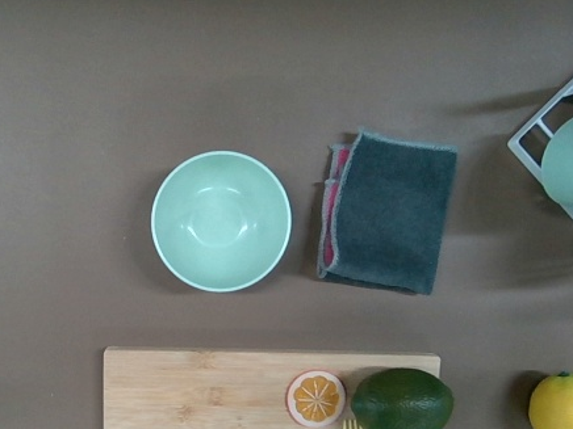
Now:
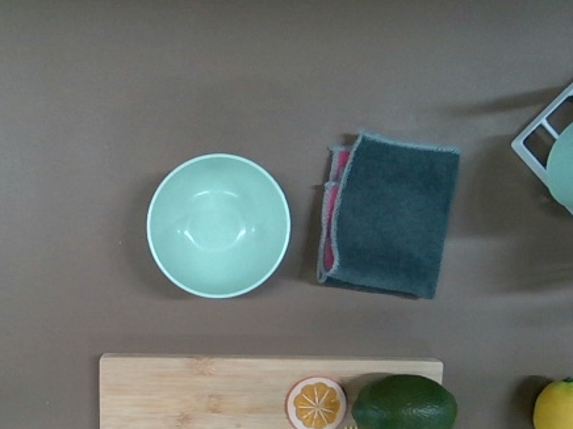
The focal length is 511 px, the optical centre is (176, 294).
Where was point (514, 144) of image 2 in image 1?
[510, 144]
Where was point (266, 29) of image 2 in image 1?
[268, 30]
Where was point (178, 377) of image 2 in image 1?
[180, 370]
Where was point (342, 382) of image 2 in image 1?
[341, 376]
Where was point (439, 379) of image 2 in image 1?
[436, 373]
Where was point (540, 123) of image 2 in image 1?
[536, 123]
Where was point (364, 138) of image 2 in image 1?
[364, 137]
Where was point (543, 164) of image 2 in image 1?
[538, 163]
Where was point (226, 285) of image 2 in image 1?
[228, 279]
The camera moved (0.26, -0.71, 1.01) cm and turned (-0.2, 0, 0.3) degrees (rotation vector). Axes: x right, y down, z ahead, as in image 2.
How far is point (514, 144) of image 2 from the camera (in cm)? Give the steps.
Same point in image 1: (510, 144)
Lens distortion: small
With the camera's turn undone = (510, 144) rotated by (0.2, 0, -0.3) degrees = (510, 140)
Shift in x = 510 - 514 = -4 px, too small to triangulate
Depth: about 46.2 cm
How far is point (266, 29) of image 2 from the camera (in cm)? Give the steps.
Same point in image 1: (268, 30)
Lens distortion: small
With the camera's turn undone = (268, 30) rotated by (0.2, 0, -0.3) degrees = (267, 27)
Shift in y = 27 - 29 = -2 px, too small to triangulate
Depth: about 45.1 cm
